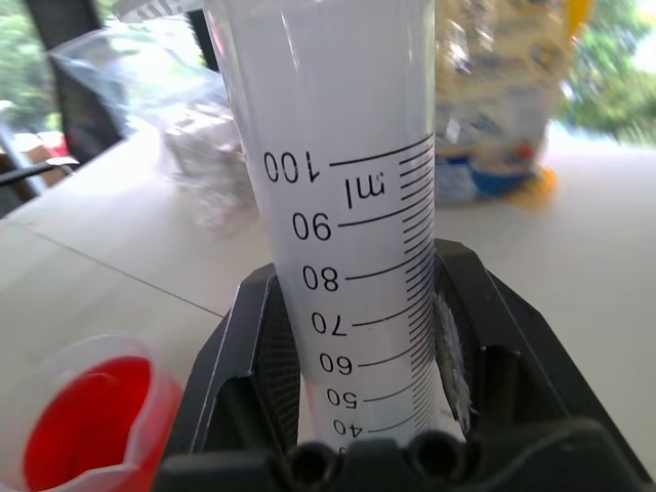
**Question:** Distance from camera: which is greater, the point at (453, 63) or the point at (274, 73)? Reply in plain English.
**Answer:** Of the pair the point at (453, 63) and the point at (274, 73), the one farther out is the point at (453, 63).

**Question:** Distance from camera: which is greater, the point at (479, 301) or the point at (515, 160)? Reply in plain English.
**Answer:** Of the pair the point at (479, 301) and the point at (515, 160), the one farther out is the point at (515, 160).

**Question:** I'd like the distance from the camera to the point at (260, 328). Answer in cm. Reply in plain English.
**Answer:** Measured from the camera, the point at (260, 328) is 6.9 cm away.

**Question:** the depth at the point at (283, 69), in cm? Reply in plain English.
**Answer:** From where the picture was taken, the point at (283, 69) is about 6.0 cm away.

